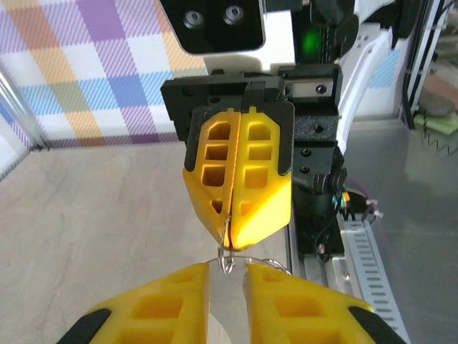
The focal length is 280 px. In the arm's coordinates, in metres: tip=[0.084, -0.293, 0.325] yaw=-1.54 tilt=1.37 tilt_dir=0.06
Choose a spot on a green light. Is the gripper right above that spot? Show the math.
Green light: pixel (310, 41)
Where the gripper would land: below the picture
Gap right in the picture ~ 0.077 m
Gap up in the picture ~ 0.205 m
Picture right, in the arm's axes = (cos(yaw), sin(yaw)) = (cos(-1.54), sin(-1.54)) = (0.031, -1.000)
Picture up, in the arm's axes = (-sin(yaw), cos(yaw)) = (1.000, 0.031)
Move = gap right * picture right + gap up * picture up = 0.077 * (0.031, -1.000) + 0.205 * (1.000, 0.031) = (0.207, -0.071) m
Goal = tip + move = (0.084, -0.293) + (0.207, -0.071) = (0.291, -0.364) m
Distance to move = sqrt(0.207**2 + (-0.071)**2) = 0.219 m
Lined up (within 0.02 m)? 0.219 >= 0.02, so no
